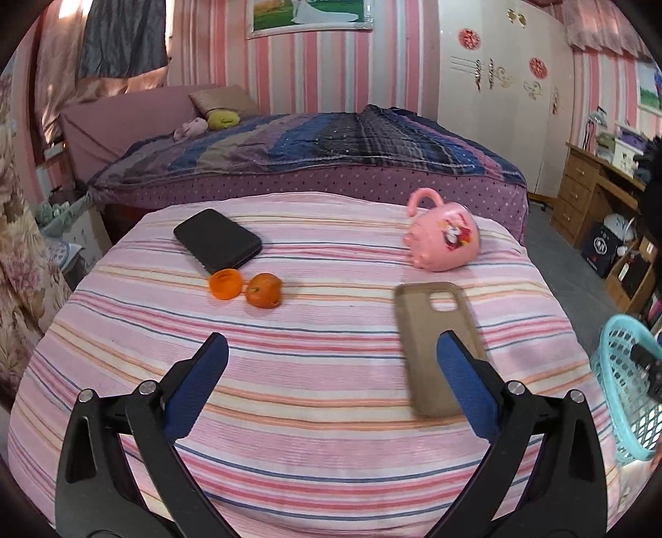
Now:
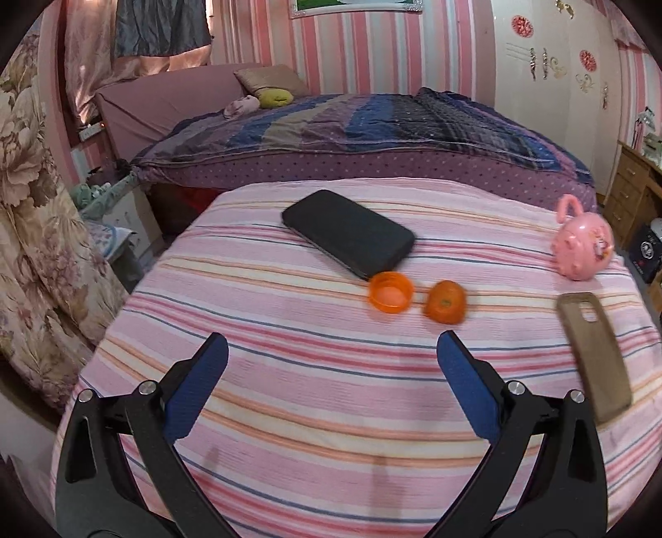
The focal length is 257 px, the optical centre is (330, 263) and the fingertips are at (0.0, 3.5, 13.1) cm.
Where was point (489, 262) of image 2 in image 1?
[328, 259]
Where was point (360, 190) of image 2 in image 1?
[237, 207]
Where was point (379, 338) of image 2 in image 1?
[208, 316]
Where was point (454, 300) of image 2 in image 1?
[264, 289]
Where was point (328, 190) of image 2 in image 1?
[212, 209]
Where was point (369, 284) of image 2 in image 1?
[211, 279]
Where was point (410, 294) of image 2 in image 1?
[240, 286]
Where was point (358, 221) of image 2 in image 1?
[222, 232]
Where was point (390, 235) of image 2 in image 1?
[240, 242]
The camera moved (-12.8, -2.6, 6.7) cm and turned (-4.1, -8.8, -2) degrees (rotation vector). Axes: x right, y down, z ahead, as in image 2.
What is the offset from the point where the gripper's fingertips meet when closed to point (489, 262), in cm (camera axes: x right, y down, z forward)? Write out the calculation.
Same point in image 1: (328, 259)
Lens distortion: too large to triangulate
Depth by eye ≈ 24.0 cm
Right of the camera ≈ 17.2 cm
Down from the camera ≈ -0.1 cm
From the fingertips = (right, down, depth) - fingertips = (17.2, -0.1, 24.0) - (0.0, 3.5, 13.1) = (17.2, -3.6, 10.9) cm
Is that point where the fingertips would close? no
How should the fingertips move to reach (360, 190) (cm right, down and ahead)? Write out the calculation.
Same point in image 1: (237, 207)
Lens distortion: too large to triangulate
Depth by eye ≈ 34.8 cm
Right of the camera ≈ 4.2 cm
Down from the camera ≈ -10.3 cm
From the fingertips = (right, down, depth) - fingertips = (4.2, -10.3, 34.8) - (0.0, 3.5, 13.1) = (4.2, -13.8, 21.7) cm
Is that point where the fingertips would close? no
